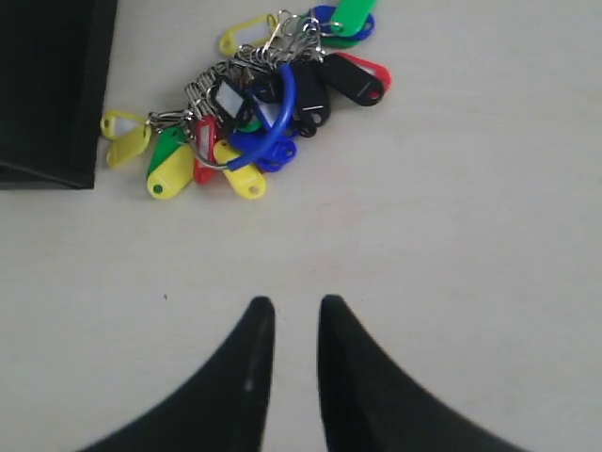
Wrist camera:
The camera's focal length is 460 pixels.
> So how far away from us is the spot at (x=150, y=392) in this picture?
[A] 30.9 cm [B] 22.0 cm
A
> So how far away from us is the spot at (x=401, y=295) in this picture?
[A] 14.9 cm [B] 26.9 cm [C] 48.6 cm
B
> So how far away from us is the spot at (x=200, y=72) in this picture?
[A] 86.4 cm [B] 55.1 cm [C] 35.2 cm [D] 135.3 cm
C
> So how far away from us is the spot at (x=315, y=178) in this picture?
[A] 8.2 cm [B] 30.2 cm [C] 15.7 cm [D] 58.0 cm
B
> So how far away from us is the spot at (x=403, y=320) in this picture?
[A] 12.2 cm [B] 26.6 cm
B
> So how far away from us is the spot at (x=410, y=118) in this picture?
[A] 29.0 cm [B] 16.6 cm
A
